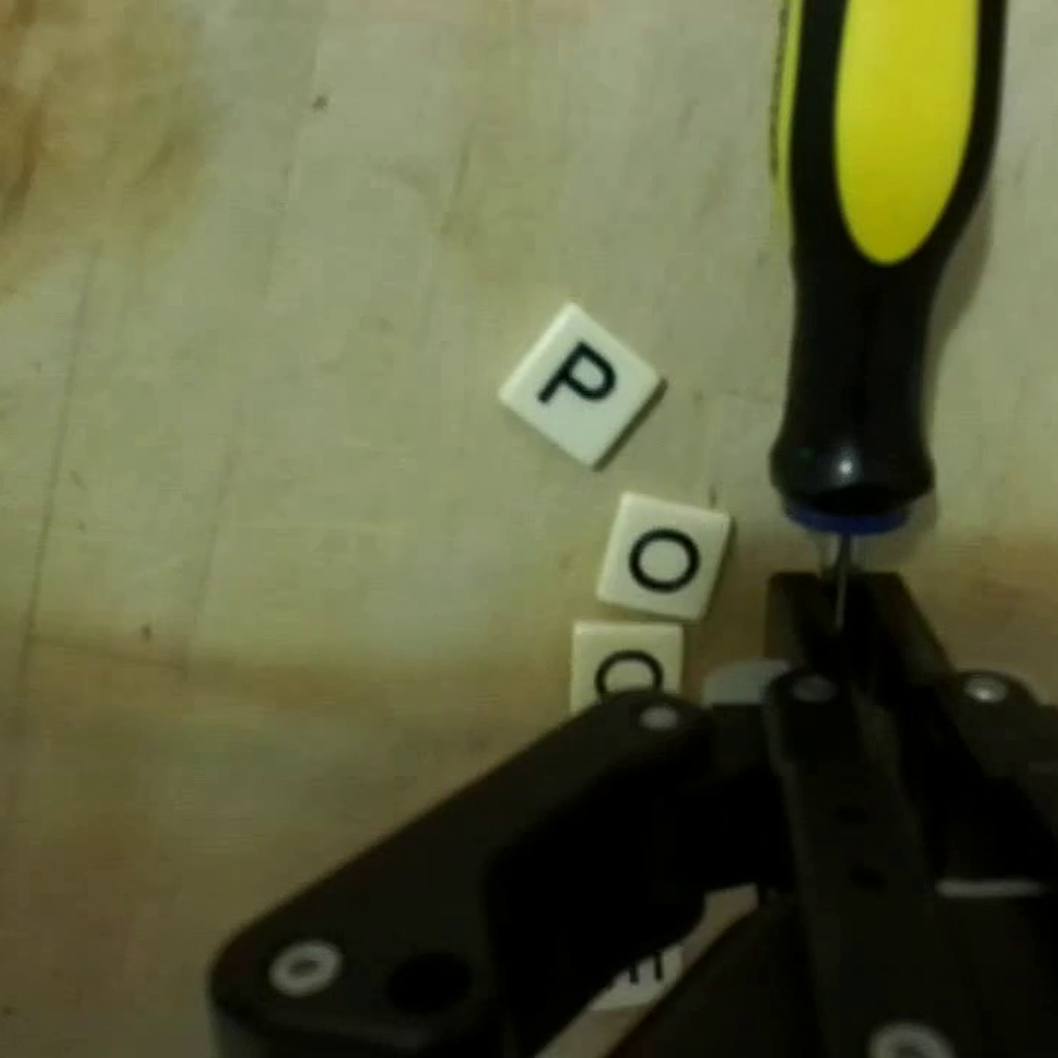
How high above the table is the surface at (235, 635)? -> 0 cm.
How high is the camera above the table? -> 17 cm.
